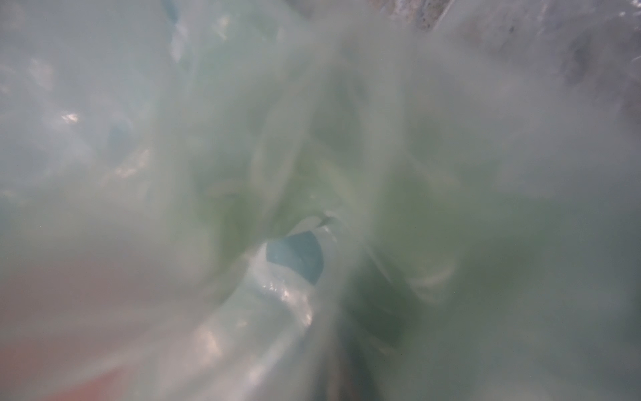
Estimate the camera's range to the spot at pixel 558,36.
8.6 centimeters

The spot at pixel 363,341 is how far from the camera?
8.9 centimeters

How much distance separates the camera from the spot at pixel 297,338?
8.6 centimeters

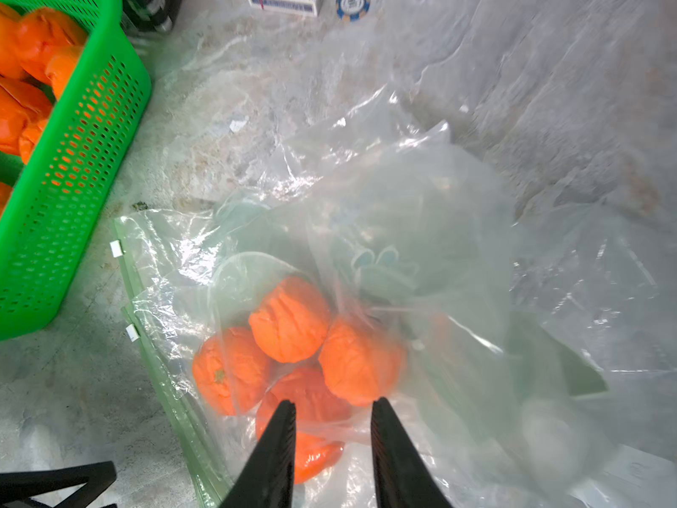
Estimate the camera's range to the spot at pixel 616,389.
25.5 centimeters

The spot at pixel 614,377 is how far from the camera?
25.6 centimeters

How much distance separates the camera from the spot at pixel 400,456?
7.1 centimeters

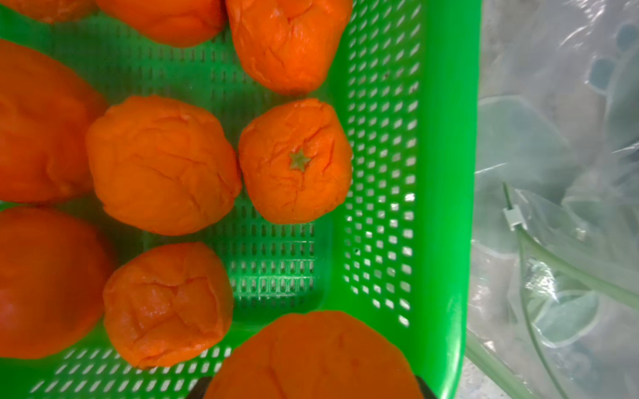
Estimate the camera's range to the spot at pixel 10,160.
11.9 centimeters

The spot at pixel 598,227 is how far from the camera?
22.7 centimeters

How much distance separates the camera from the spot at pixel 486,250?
21.6 centimeters

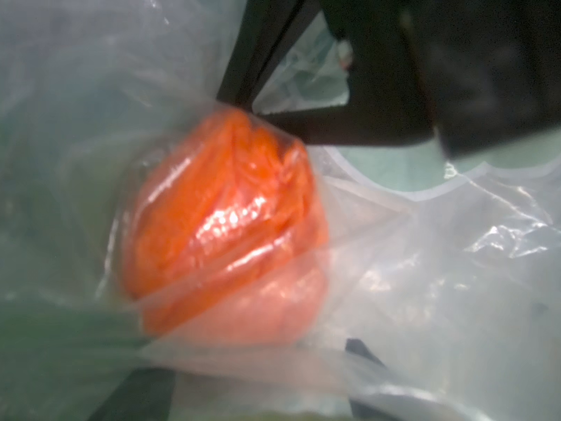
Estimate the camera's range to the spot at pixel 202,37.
10.8 centimeters

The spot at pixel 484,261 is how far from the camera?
15.1 centimeters

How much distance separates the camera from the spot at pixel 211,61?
10.9 centimeters

